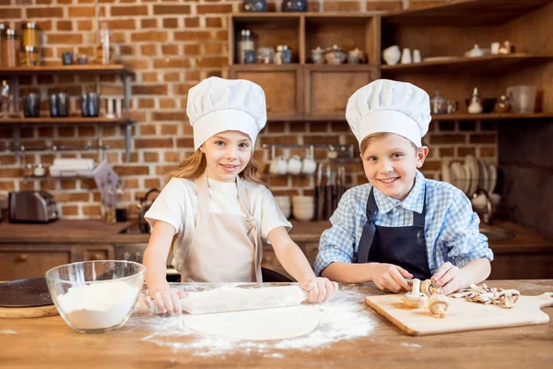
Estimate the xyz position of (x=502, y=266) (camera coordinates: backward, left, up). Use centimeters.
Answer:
(-254, -103, -37)

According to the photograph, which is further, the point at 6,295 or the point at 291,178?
the point at 291,178

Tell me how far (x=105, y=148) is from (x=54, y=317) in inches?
84.2

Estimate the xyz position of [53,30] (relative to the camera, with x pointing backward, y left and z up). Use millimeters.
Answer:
(-3129, 1248, 861)

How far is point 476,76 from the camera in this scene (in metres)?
3.12

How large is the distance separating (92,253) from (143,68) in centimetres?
110

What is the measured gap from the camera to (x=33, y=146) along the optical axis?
3.20 metres

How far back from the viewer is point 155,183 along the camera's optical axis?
3221mm

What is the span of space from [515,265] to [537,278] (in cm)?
12

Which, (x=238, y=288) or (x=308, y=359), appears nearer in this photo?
(x=308, y=359)

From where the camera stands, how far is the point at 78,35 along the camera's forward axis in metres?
3.13

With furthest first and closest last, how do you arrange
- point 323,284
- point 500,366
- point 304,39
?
point 304,39 > point 323,284 > point 500,366

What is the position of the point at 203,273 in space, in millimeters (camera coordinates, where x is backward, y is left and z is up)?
(-1760, 231, -281)

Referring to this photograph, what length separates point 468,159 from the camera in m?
3.13

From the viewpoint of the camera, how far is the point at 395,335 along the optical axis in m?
1.04

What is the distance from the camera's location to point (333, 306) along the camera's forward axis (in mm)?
1211

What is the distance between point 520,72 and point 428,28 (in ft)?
1.85

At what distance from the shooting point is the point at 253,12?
287cm

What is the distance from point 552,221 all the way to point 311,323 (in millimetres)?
1892

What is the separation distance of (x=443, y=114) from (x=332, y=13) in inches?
30.5

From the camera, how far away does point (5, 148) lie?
3.17 meters

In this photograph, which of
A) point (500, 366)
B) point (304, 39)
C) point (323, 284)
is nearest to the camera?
point (500, 366)

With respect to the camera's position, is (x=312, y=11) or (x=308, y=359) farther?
(x=312, y=11)
